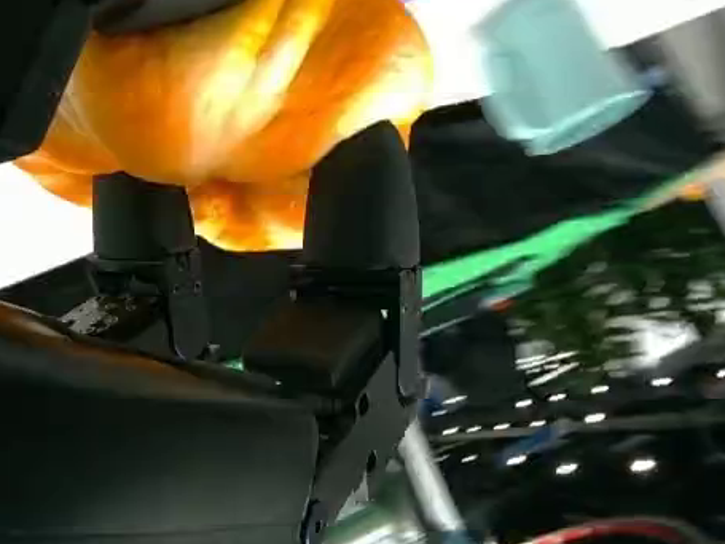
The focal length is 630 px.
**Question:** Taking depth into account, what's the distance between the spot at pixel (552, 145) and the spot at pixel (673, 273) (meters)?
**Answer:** 3.195

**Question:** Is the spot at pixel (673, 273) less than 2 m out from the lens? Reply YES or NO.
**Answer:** NO.

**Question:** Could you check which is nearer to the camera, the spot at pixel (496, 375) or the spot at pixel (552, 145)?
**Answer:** spot at pixel (552, 145)

